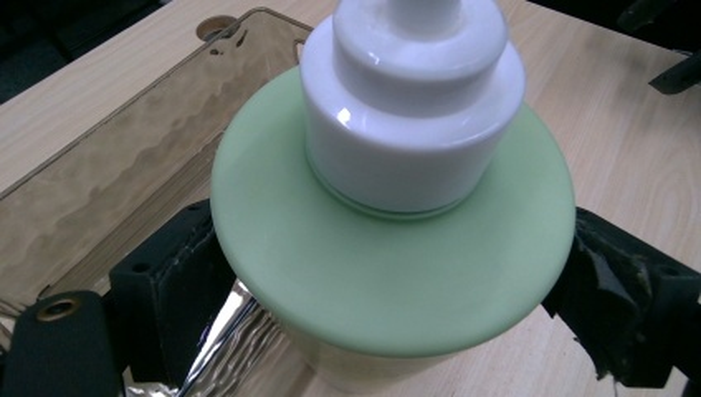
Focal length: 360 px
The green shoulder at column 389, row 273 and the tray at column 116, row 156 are twenty-five centimetres apart.
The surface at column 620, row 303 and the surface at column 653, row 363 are one centimetre apart.
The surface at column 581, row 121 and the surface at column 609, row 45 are thirteen centimetres apart.
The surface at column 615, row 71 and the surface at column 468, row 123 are forty-two centimetres apart.
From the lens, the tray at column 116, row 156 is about twenty-four centimetres away.
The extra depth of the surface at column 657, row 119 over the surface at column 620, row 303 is twenty-seven centimetres.
